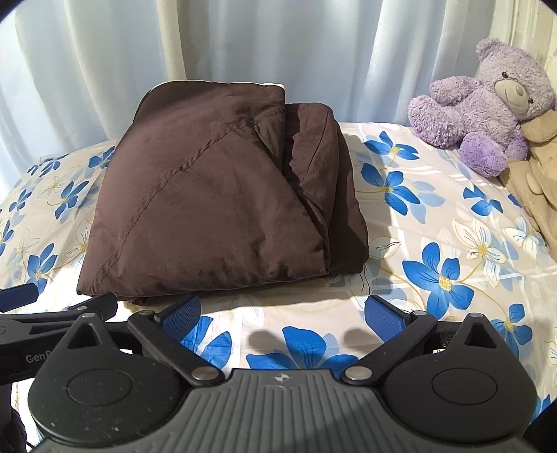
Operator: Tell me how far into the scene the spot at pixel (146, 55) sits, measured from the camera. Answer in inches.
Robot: The camera sees the spot at pixel (146, 55) at a depth of 15.9 in.
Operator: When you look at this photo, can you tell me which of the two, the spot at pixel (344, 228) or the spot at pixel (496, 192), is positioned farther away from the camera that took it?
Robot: From the camera's viewpoint, the farther of the spot at pixel (344, 228) and the spot at pixel (496, 192) is the spot at pixel (496, 192).
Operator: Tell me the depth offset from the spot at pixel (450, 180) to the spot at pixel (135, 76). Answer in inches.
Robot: In this image, the spot at pixel (135, 76) is behind the spot at pixel (450, 180) by roughly 2.5 in.
